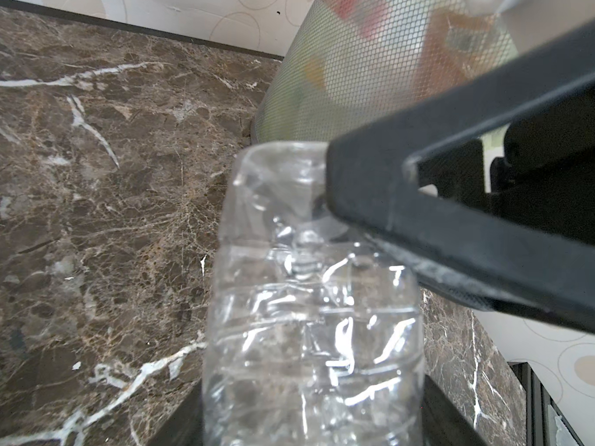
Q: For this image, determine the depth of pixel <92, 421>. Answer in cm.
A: The depth is 17.4 centimetres.
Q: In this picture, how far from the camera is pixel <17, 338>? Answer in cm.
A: It's about 17.4 centimetres away.
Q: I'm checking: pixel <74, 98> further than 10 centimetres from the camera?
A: Yes
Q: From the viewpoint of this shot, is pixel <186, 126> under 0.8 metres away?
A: Yes
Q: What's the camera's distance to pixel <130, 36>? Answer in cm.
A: Roughly 33.9 centimetres from the viewpoint.
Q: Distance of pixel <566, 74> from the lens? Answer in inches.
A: Roughly 1.9 inches from the viewpoint.
